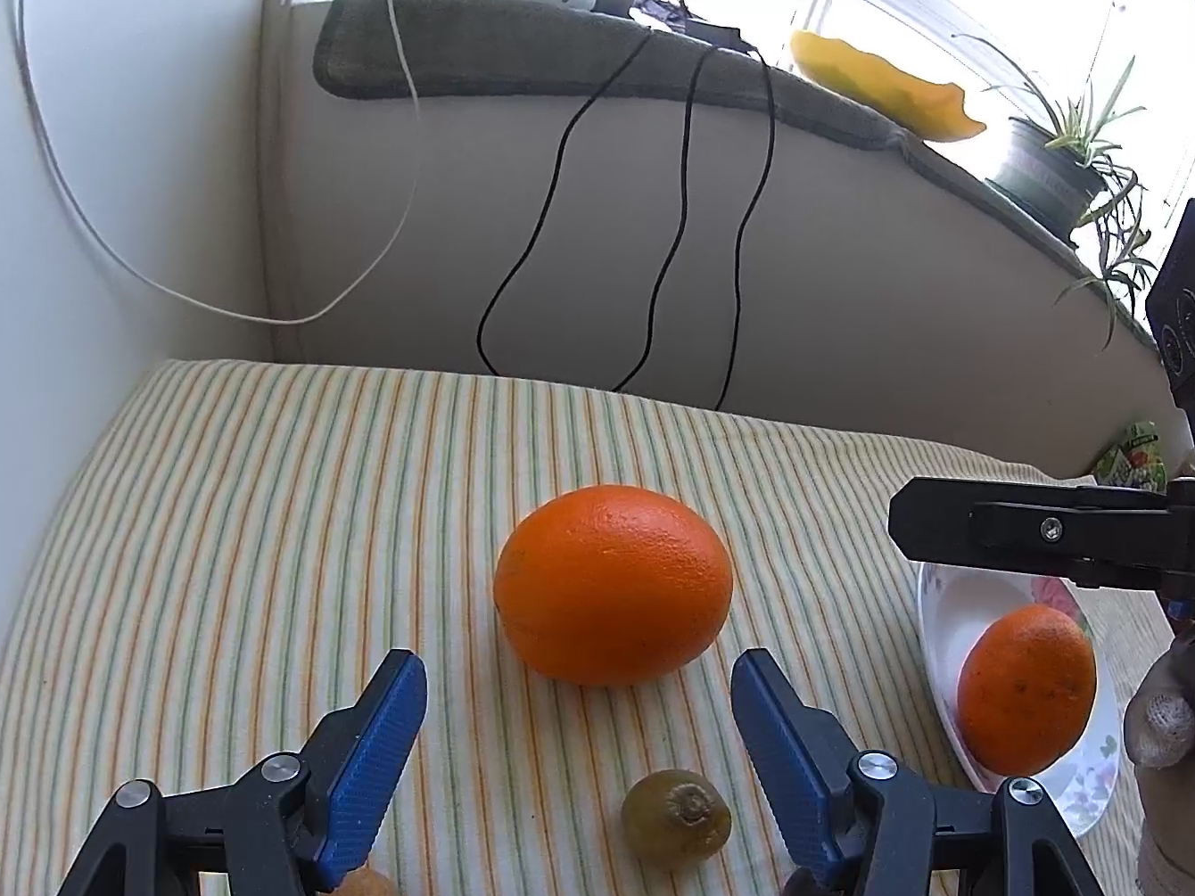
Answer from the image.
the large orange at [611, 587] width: 0.076 m.
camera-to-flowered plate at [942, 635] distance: 0.213 m.
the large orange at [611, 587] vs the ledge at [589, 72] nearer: The large orange.
